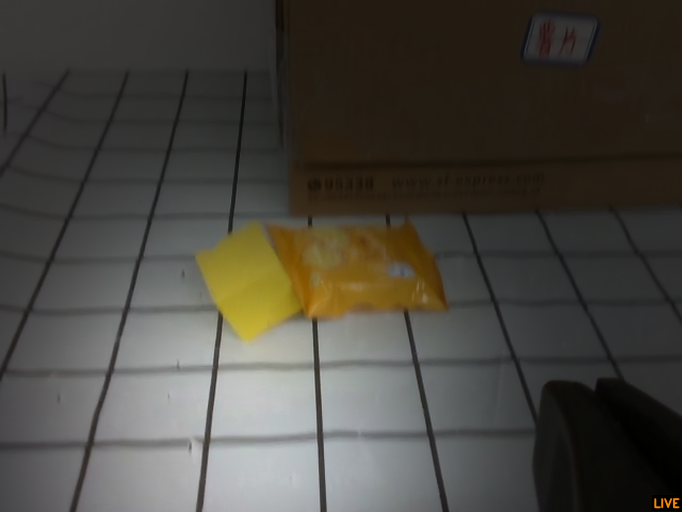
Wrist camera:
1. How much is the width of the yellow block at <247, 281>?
3.7 centimetres.
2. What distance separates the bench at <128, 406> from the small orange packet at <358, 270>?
12.7 centimetres.
